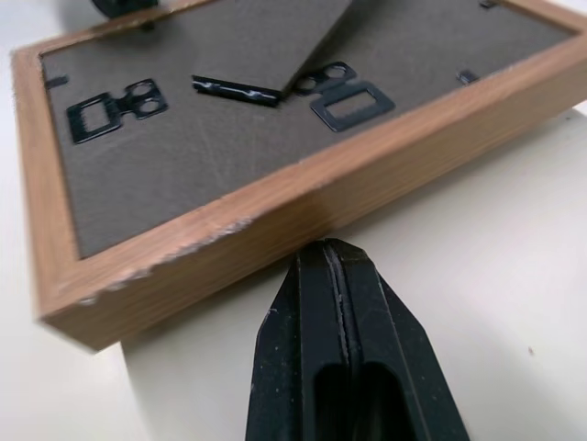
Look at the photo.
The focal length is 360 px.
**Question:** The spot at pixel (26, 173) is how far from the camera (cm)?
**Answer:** 9.2 cm

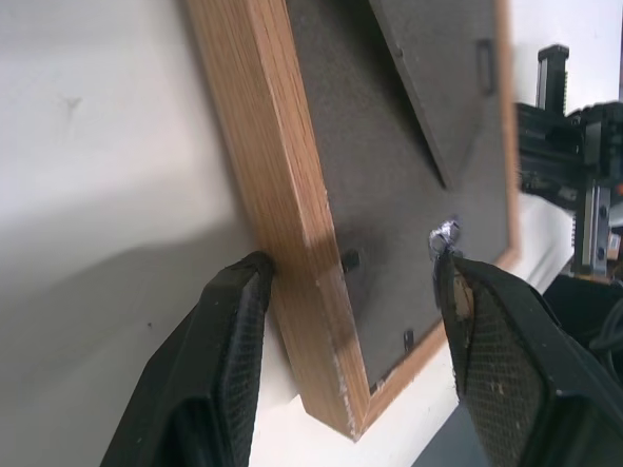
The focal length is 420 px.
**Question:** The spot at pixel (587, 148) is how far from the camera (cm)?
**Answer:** 22.6 cm

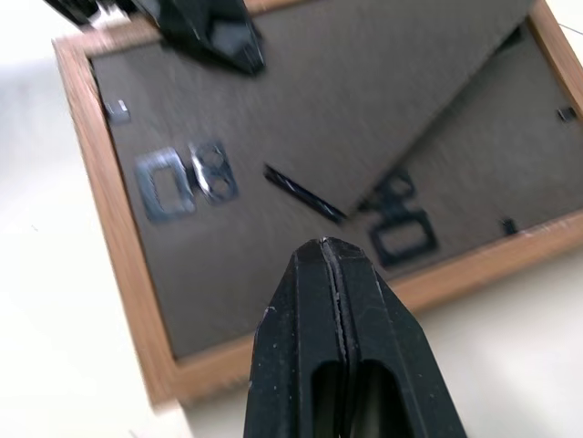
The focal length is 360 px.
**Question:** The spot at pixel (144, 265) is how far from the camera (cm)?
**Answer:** 11.9 cm

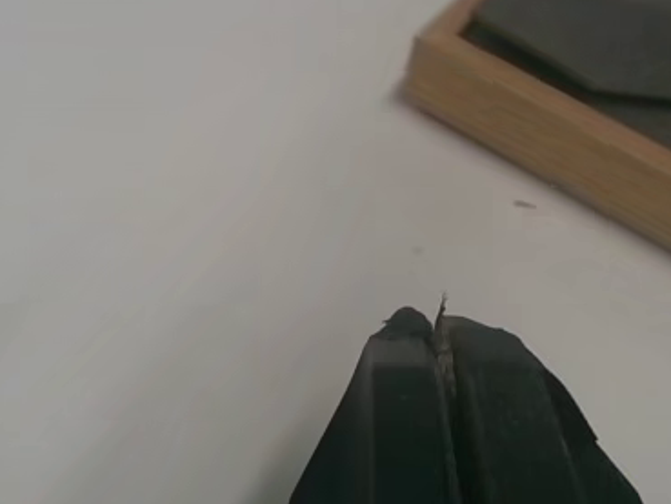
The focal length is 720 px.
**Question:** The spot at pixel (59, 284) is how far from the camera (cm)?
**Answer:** 16.5 cm

